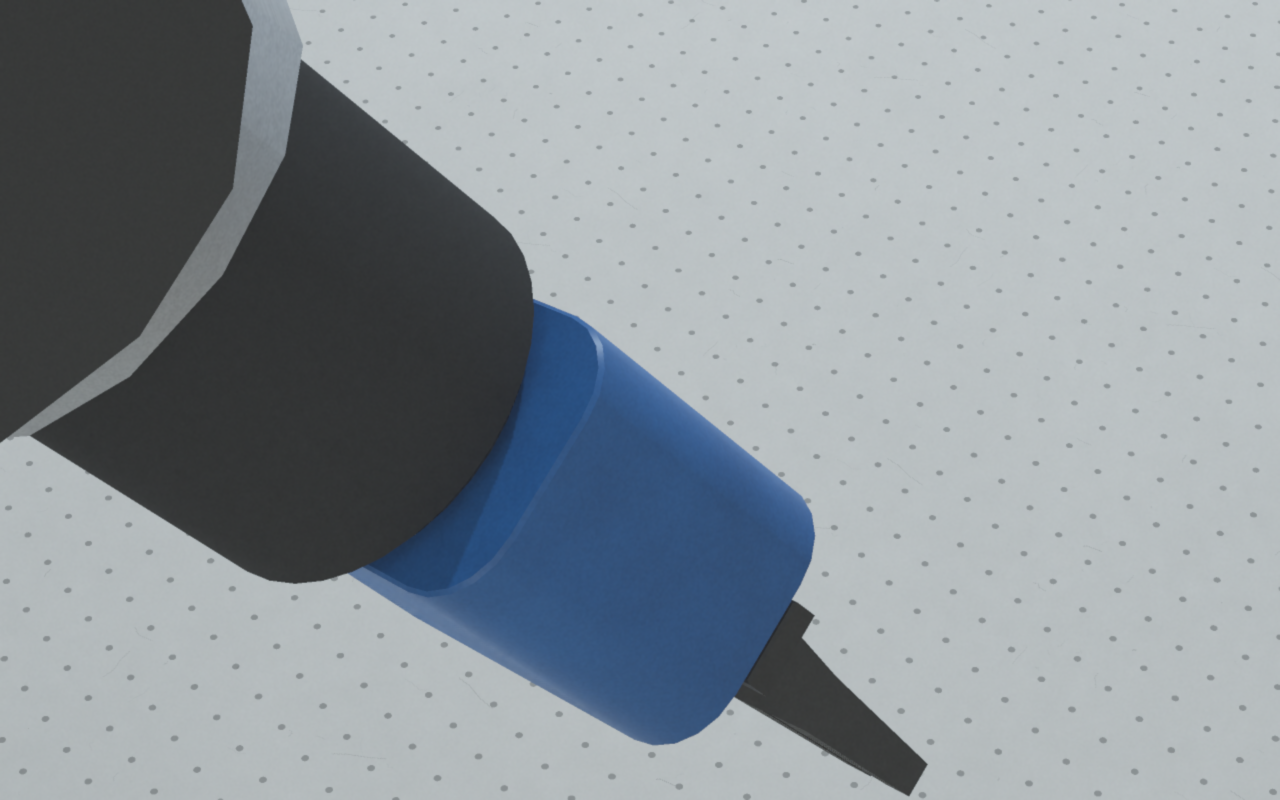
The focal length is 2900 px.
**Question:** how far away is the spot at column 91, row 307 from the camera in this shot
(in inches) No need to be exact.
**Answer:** 14in

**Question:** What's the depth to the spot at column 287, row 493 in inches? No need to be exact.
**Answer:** 16in

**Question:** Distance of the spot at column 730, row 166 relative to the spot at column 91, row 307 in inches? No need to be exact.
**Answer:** 26in

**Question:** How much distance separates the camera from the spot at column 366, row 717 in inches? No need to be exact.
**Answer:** 33in

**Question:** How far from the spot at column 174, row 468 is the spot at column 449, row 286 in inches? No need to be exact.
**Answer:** 2in

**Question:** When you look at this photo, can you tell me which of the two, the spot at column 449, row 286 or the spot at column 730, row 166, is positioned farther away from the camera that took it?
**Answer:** the spot at column 730, row 166

